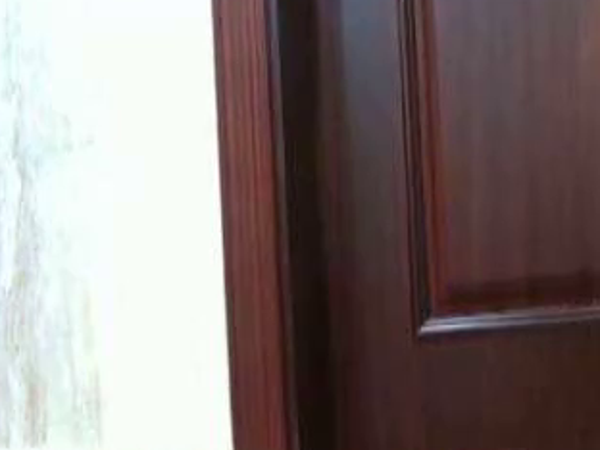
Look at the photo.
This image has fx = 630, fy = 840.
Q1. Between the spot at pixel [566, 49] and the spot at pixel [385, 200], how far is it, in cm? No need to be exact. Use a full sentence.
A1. Taking depth into account, the spot at pixel [385, 200] and the spot at pixel [566, 49] are 25 cm apart.

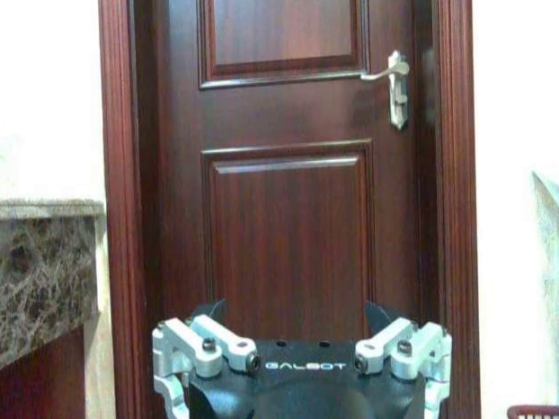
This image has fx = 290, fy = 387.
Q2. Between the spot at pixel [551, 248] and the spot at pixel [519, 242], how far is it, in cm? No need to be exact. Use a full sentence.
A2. Taking depth into account, the spot at pixel [519, 242] and the spot at pixel [551, 248] are 6 cm apart.

